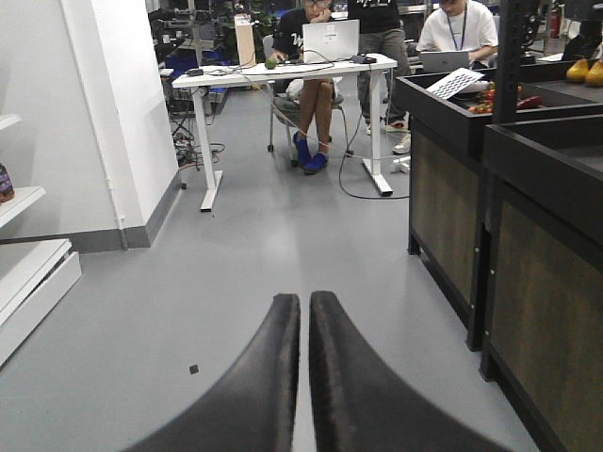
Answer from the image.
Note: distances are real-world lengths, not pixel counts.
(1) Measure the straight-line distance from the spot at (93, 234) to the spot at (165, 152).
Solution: About 0.76 metres.
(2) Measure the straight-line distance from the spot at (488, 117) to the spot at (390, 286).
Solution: About 0.88 metres.
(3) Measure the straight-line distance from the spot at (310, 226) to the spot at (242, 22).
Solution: About 1.37 metres.
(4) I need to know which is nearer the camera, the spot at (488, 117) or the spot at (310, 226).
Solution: The spot at (488, 117).
